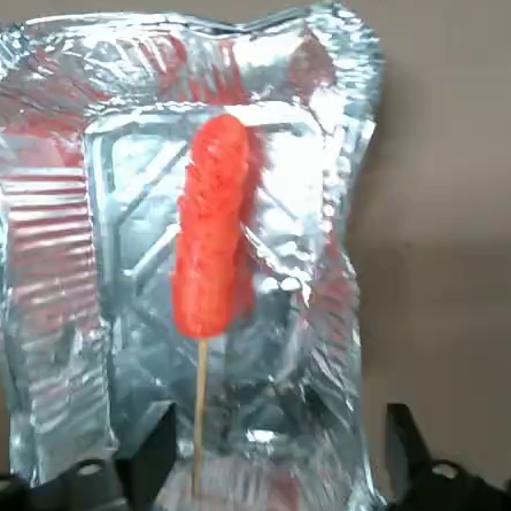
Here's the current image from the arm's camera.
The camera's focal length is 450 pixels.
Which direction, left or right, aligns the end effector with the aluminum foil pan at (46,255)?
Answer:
Relative to the end effector, the aluminum foil pan at (46,255) falls on the left.
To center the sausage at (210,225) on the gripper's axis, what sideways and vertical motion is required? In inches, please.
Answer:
In the gripper's own frame, pointing the fingers straight at the sausage at (210,225) calls for a shift of 1.3 in left and 2.6 in up.
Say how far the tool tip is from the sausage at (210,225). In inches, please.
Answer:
The gap from the gripper tips to the sausage at (210,225) is around 3.3 in.
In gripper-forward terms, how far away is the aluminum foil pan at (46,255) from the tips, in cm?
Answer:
Looking down the gripper's axis, the fingertips are behind the aluminum foil pan at (46,255) by 3.9 cm.
